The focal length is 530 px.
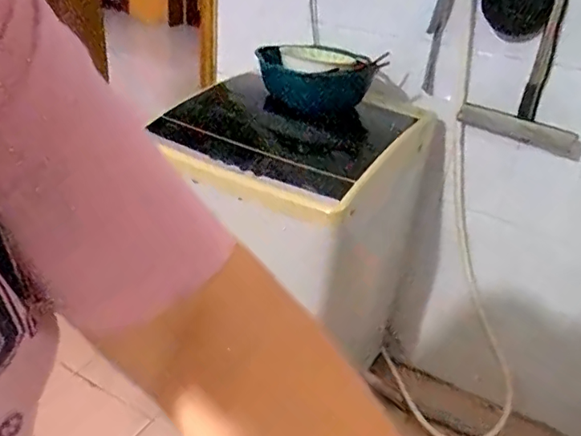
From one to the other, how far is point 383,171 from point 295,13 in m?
0.449

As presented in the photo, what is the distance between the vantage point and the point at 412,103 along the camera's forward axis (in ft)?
3.994

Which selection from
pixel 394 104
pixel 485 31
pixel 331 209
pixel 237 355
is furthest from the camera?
pixel 394 104

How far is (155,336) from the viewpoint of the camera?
0.847ft

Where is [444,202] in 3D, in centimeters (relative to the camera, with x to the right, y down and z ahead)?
(38.1, -3.9, 130.0)

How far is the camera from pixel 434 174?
125.7 cm

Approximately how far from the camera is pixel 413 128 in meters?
1.219

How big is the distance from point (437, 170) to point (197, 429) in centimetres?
110.7

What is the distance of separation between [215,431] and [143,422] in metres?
1.126

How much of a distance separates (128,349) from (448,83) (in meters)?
1.082

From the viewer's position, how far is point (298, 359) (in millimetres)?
245

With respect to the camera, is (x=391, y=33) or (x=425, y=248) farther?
(x=425, y=248)

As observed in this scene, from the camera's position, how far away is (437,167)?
49.08 inches

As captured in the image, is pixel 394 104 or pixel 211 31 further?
pixel 211 31

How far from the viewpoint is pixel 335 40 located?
4.175ft

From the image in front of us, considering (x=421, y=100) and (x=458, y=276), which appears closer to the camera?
(x=421, y=100)

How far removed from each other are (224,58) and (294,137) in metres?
0.480

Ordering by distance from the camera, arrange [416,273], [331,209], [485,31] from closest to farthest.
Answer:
[331,209] < [485,31] < [416,273]

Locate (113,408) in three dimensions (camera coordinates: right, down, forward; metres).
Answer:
(-0.419, 0.452, 1.250)

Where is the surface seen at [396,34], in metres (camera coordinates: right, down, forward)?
(0.244, -0.422, 1.208)

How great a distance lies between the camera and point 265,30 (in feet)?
4.514

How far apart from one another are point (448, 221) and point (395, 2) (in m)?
0.539

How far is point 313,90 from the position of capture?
1.076 m
